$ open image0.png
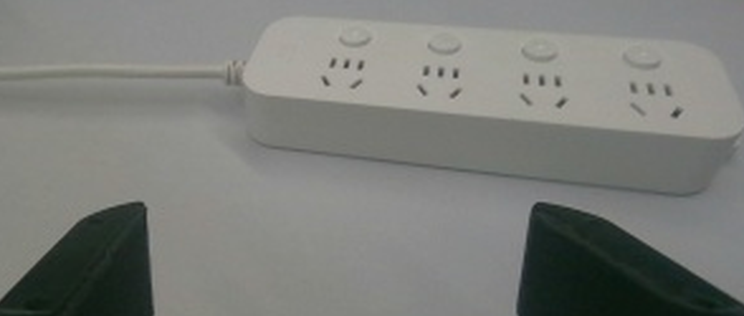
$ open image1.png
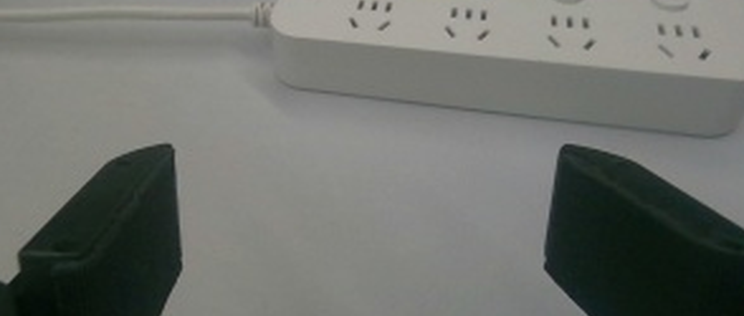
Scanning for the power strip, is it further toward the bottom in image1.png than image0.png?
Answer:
no
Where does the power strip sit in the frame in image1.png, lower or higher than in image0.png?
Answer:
higher
